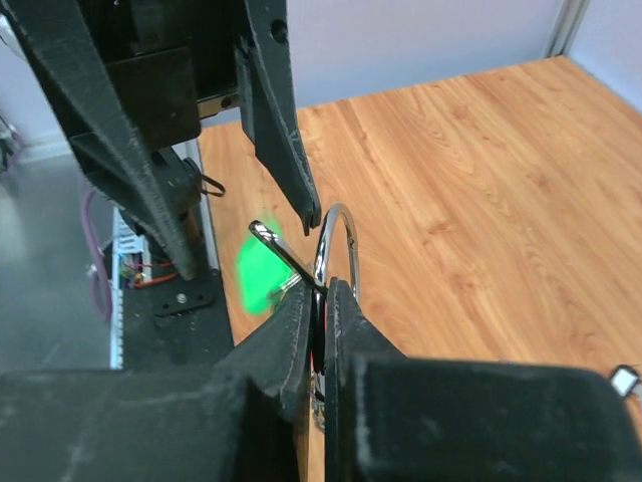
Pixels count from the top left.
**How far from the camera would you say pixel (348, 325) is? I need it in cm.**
9.9 centimetres

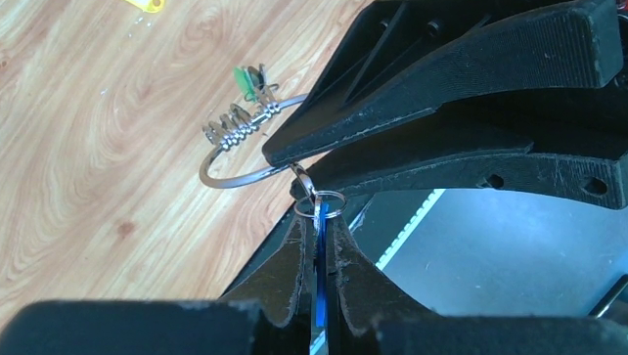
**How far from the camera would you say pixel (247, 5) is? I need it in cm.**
37.2 centimetres

